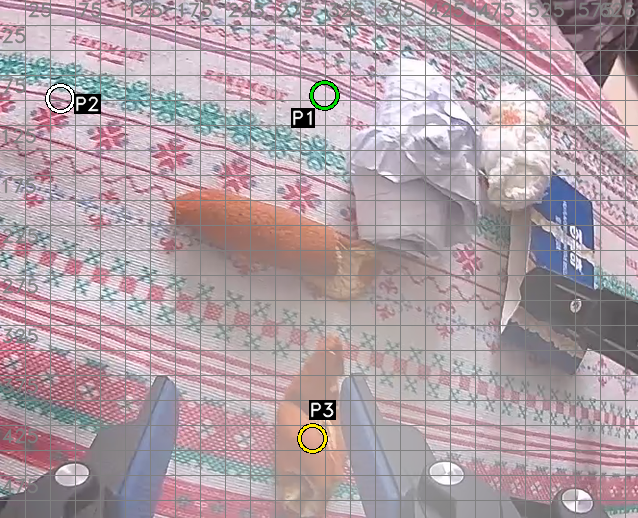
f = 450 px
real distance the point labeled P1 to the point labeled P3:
6 in
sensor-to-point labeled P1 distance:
8 in
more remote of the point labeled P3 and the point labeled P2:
The point labeled P2
